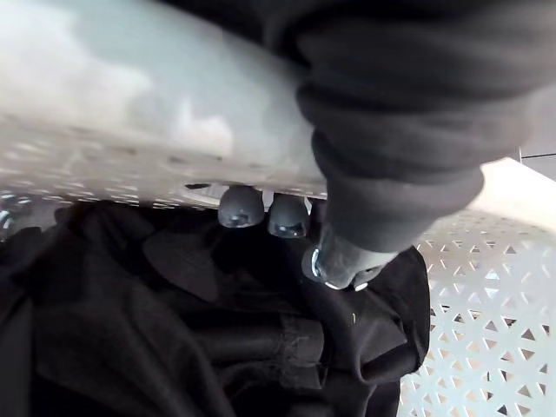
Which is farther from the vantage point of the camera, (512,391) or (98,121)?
(512,391)

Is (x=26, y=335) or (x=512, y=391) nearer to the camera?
(x=26, y=335)

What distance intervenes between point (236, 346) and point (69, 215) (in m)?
0.129

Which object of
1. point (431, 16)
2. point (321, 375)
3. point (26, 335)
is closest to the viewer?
point (431, 16)

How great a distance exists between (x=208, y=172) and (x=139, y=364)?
0.285 ft

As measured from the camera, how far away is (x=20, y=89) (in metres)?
0.043

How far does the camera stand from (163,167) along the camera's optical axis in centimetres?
7.6

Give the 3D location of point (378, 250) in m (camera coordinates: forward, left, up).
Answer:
(0.075, -0.027, -0.010)

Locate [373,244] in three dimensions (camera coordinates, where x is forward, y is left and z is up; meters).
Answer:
(0.073, -0.025, -0.008)

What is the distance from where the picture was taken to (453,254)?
0.755 feet

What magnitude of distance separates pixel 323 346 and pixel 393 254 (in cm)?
9.1

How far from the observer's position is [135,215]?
0.165m

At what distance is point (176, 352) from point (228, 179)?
0.083m

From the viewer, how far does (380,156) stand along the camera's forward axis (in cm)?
4.9

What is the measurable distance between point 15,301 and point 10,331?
0.015 m

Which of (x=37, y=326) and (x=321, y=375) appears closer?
(x=37, y=326)

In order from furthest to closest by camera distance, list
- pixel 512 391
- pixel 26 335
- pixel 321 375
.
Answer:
1. pixel 512 391
2. pixel 321 375
3. pixel 26 335

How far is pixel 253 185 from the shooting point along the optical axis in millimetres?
99

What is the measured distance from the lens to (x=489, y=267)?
0.679 ft

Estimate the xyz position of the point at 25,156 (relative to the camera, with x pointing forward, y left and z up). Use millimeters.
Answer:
(77, 77, 18)

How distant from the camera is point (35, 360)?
4.01 inches

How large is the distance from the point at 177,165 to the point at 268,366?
11.8cm

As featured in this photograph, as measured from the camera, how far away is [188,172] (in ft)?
0.265
